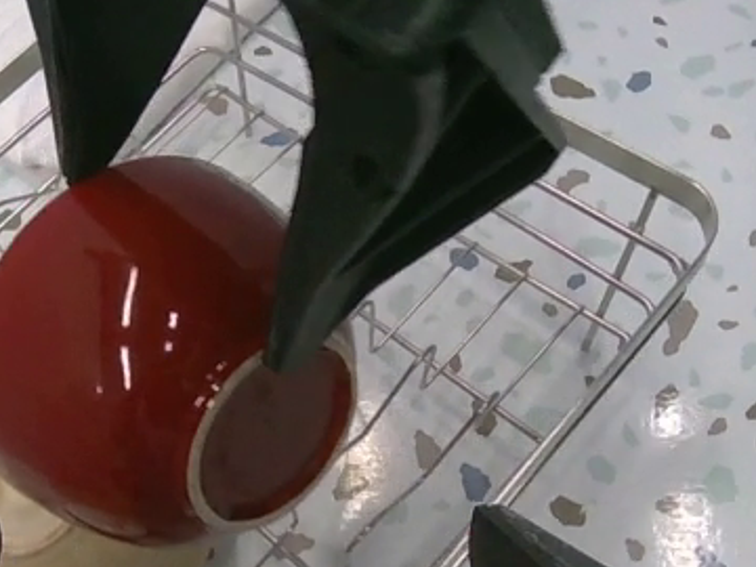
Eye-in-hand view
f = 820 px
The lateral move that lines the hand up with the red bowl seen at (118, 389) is 29 mm to the left.
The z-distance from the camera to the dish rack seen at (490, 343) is 401 mm.
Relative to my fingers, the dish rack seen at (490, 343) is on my right.
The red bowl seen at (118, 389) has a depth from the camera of 191 mm.
